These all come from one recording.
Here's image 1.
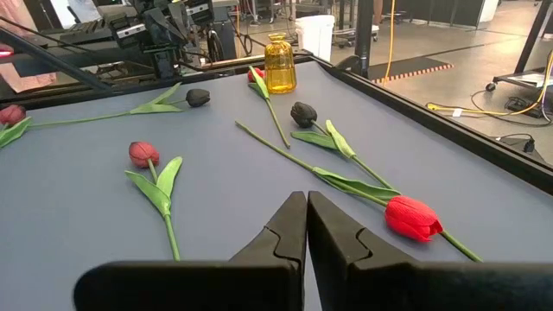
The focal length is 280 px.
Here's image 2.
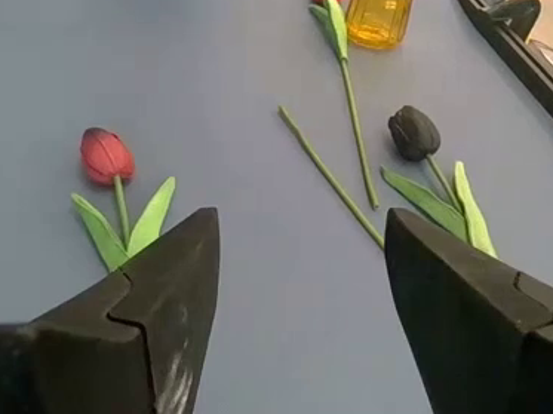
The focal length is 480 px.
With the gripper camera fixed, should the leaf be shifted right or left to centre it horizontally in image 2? Left.
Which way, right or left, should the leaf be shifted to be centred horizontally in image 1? Right.
